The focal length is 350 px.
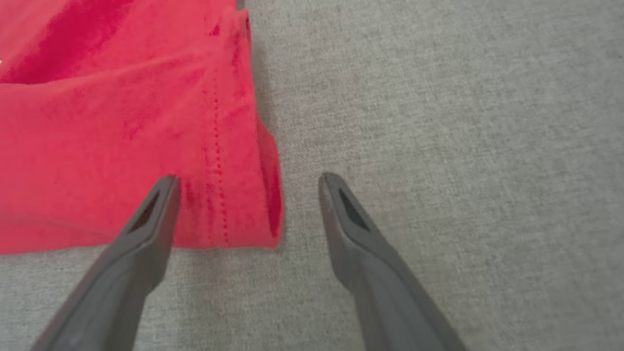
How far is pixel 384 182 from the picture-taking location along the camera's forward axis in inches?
4.67

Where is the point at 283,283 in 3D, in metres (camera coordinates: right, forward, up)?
(-0.009, 0.110, -0.034)

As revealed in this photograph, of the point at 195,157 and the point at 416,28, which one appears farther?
the point at 416,28

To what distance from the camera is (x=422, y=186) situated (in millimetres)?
117

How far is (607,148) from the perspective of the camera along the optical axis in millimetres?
116

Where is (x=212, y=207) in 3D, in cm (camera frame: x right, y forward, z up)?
(-3.4, 11.6, -1.1)

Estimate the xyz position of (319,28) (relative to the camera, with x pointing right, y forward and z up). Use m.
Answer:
(0.003, 0.150, 0.062)

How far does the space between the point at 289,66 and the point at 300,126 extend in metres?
0.030

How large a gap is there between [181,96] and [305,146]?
0.050m

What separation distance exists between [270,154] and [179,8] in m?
0.105

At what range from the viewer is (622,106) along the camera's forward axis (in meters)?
0.121

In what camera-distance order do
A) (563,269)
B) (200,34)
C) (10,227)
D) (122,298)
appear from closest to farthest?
(122,298)
(563,269)
(10,227)
(200,34)

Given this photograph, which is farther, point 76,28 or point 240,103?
point 76,28

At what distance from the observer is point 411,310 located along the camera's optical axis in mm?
70

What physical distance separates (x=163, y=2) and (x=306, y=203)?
13.7cm

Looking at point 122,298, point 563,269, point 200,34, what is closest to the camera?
point 122,298

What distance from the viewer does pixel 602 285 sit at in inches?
4.02

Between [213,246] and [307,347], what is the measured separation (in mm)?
43

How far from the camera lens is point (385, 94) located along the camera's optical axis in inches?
5.19

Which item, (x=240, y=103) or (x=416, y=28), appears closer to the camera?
(x=240, y=103)

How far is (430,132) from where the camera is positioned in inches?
4.89

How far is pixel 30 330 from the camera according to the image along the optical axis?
111 millimetres

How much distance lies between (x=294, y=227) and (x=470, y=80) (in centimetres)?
8.1
